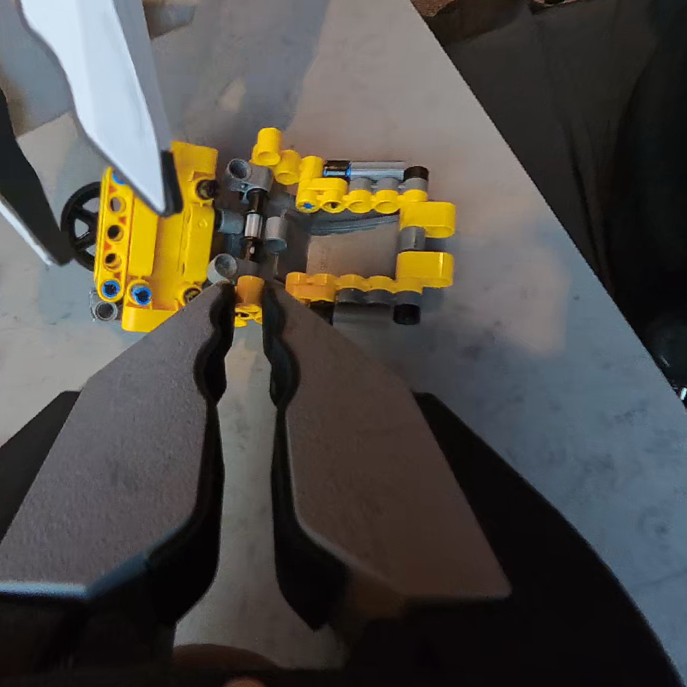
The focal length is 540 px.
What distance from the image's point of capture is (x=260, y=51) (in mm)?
218

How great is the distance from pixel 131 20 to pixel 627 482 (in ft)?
0.519

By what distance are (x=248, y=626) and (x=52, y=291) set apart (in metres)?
0.142

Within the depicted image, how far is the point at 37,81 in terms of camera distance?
151 millimetres

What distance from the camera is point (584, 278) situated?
163 millimetres

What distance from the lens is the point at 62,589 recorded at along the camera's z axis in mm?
59

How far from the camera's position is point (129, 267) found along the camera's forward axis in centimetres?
14.5

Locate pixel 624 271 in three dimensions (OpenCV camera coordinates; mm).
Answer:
(107, -29, 236)

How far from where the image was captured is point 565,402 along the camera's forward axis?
0.152 m

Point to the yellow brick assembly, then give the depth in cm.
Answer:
(165, 242), 15.2 cm

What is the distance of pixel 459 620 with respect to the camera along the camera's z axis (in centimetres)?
6.5

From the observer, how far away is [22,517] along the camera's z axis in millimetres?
66

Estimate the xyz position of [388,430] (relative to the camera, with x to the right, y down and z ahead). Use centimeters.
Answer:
(0.6, 1.4, 9.0)
